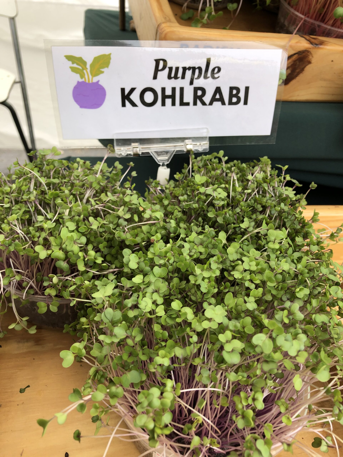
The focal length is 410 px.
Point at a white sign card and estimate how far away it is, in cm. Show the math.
Position in the image: (165, 89)
Edges: (57, 89), (276, 89)
Apparent size = 276 - 57 = 219 px
True size ≈ 17.9 cm
Depth = focal length × true size / apparent size = 410 × 17.9 / 219 = 33.5 cm
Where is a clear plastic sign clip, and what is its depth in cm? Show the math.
Position in the image: (161, 145)
Edges: (114, 148), (208, 143)
Apparent size = √((208 - 114)² + (148 - 143)²) = 94 px
True size ≈ 8.2 cm
Depth = focal length × true size / apparent size = 410 × 8.2 / 94 = 35.8 cm
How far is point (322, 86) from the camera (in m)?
0.41
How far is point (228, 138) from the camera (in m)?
0.38
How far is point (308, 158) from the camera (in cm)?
44.7
